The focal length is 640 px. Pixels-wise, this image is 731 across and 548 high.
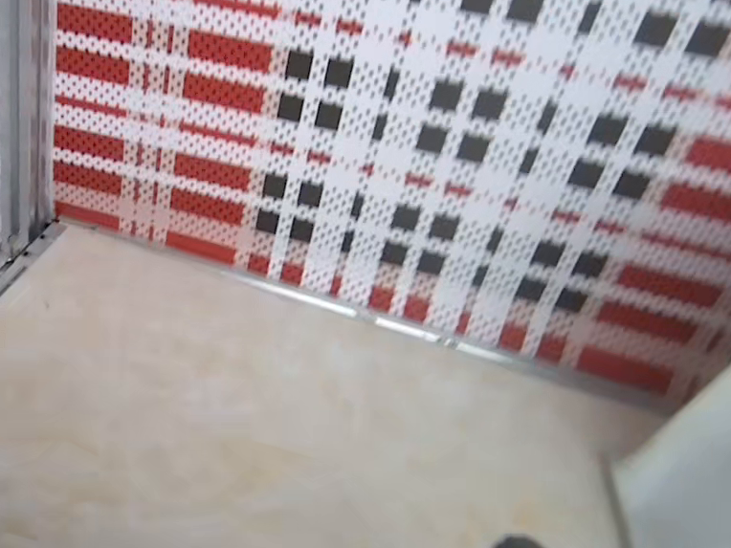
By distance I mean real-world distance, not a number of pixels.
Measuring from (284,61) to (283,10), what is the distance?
0.125 feet

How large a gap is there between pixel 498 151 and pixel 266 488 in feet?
0.98

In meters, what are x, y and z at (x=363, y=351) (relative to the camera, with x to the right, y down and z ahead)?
(-0.007, 0.055, 0.530)

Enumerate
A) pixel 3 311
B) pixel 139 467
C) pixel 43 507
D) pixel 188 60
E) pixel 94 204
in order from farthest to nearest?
1. pixel 94 204
2. pixel 188 60
3. pixel 3 311
4. pixel 139 467
5. pixel 43 507

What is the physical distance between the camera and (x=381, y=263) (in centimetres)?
59.8

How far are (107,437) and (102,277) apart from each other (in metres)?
0.17

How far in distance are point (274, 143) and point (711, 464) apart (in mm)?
337

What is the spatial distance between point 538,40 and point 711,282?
22.7 cm

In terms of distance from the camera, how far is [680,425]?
1.465 feet

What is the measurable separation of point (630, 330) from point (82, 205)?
1.580 ft

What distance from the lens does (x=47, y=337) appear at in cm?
43.3

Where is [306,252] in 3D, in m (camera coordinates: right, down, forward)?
(-0.056, -0.018, 0.595)

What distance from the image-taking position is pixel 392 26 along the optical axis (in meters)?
0.49

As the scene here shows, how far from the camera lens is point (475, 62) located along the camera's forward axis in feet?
1.66

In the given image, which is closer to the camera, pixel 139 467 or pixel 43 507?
pixel 43 507

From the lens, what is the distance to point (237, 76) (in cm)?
51.1

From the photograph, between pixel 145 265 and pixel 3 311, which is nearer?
pixel 3 311

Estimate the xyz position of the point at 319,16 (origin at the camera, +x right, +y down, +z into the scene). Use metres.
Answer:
(-0.035, -0.182, 0.487)

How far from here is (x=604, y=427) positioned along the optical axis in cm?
54.0

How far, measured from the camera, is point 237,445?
413 millimetres

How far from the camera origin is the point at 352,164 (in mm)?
550

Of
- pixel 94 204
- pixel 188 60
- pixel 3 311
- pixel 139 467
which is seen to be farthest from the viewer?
pixel 94 204

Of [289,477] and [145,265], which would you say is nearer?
[289,477]
